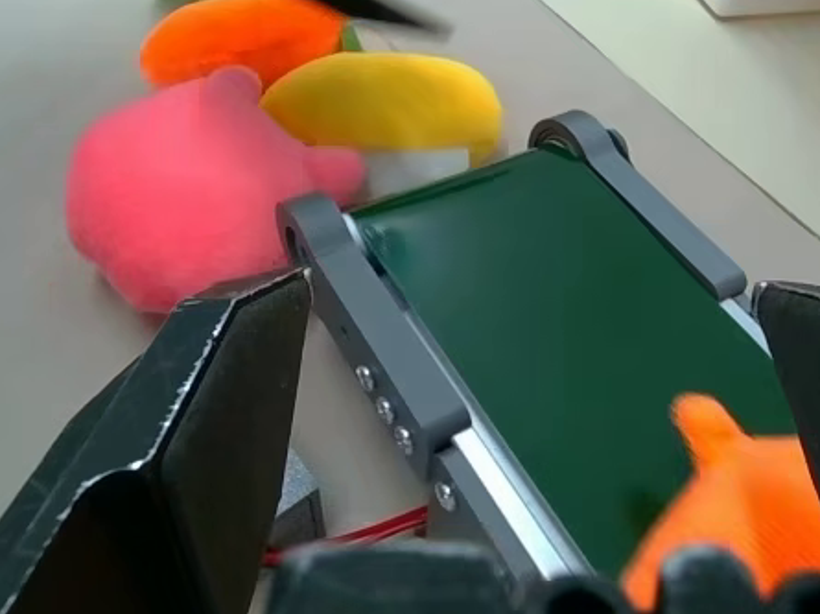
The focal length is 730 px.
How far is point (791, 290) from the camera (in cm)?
9.3
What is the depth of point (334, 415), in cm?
24.7
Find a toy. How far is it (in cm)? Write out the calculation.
Position in the image: (181, 177)
Edge pixels: (70, 237), (305, 145)
Apparent size = sqrt((305 - 70)^2 + (237 - 145)^2) = 252 px
Actual size: about 8.7 cm
Depth = focal length * actual size / apparent size = 730 * 8.7 / 252 = 25.2 cm
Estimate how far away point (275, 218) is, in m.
0.238
